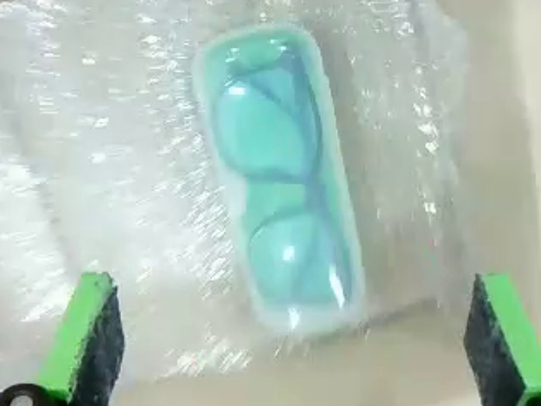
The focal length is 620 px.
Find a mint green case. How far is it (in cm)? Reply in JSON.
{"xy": [281, 178], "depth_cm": 29.0}
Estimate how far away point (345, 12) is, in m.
0.293
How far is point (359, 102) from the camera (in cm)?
30.5
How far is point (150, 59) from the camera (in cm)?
29.4
